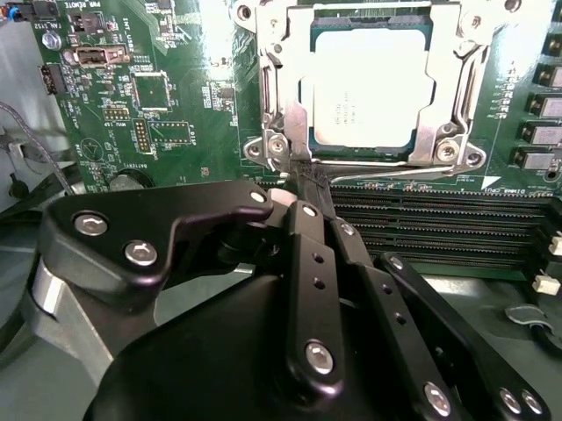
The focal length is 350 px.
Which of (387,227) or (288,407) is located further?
(387,227)

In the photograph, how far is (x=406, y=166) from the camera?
0.479ft

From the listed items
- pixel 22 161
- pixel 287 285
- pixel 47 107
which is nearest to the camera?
pixel 287 285

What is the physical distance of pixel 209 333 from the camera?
0.066 meters

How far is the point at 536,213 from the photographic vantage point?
147 millimetres

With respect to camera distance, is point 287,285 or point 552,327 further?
point 552,327

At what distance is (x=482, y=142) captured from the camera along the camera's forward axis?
0.458 ft

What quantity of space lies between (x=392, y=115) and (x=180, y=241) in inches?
3.68

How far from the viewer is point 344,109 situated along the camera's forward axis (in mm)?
135

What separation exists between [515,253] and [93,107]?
0.207 meters

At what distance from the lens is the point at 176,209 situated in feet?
0.293

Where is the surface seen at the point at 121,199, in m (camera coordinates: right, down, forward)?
(-0.038, -0.002, 0.083)

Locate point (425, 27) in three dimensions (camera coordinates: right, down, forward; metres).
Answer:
(0.050, -0.063, 0.119)

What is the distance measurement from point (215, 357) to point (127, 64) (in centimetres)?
13.6

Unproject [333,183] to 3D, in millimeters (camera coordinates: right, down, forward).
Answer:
(24, -11, 158)

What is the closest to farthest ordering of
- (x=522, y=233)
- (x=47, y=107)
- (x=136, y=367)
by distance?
(x=136, y=367) → (x=522, y=233) → (x=47, y=107)

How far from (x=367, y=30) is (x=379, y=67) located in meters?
0.013

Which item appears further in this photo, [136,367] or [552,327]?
[552,327]

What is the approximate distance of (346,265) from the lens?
4.06 inches

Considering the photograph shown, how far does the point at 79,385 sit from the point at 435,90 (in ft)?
0.571

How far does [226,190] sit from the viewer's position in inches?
4.25

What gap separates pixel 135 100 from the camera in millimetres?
157
